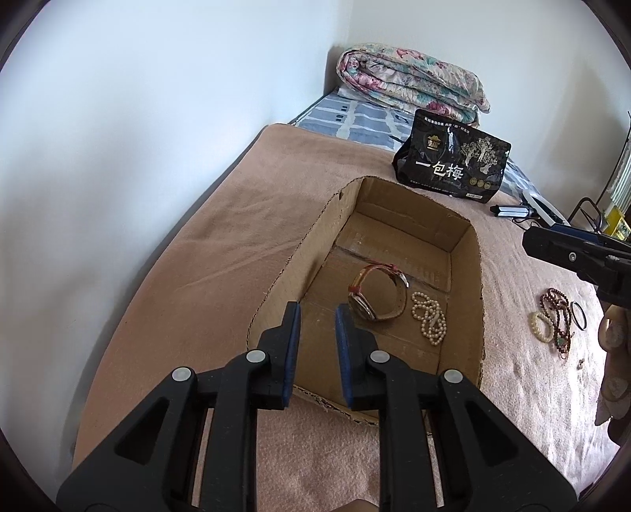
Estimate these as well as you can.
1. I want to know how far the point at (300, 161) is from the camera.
42.8 centimetres
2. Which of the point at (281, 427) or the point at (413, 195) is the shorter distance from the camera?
the point at (281, 427)
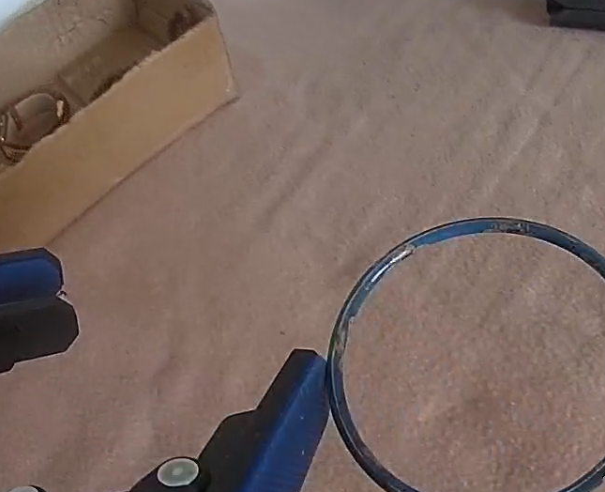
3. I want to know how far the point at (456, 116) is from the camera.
32.3 centimetres
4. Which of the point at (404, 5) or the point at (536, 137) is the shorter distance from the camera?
the point at (536, 137)
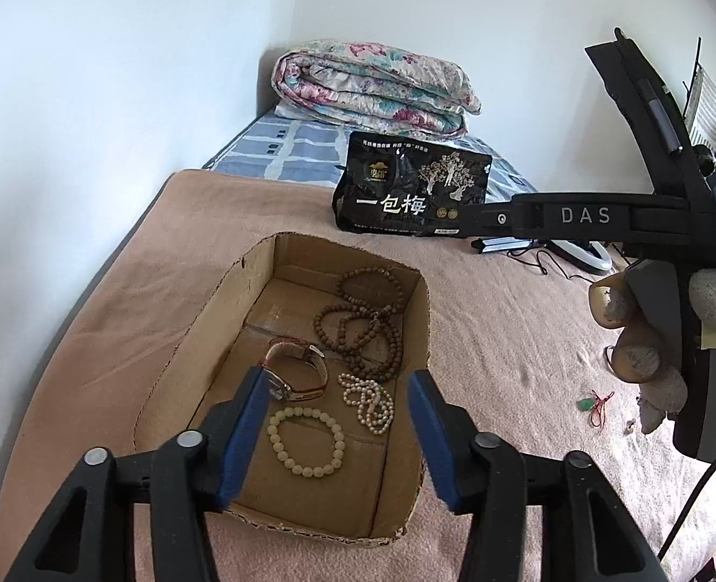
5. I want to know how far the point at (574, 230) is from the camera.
12.4 centimetres
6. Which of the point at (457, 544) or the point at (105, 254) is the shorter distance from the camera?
the point at (457, 544)
